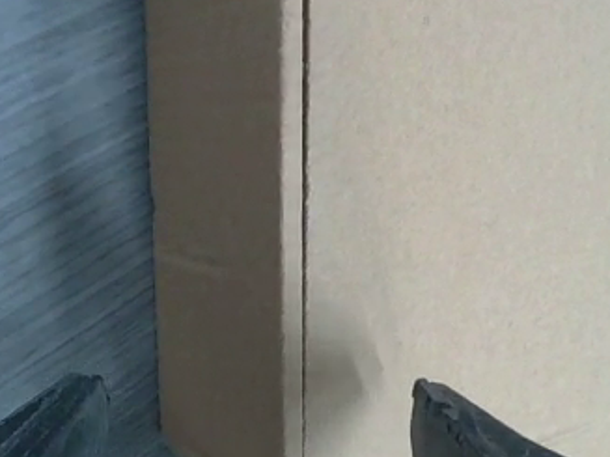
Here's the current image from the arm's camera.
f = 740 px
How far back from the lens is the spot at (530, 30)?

17.6 centimetres

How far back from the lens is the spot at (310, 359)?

14.7 centimetres

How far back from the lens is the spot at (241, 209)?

15.1 centimetres

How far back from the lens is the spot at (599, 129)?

19.8 centimetres

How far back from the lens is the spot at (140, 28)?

18.2 centimetres

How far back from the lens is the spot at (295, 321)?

14.4 centimetres

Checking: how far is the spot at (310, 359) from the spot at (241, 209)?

3.4 centimetres

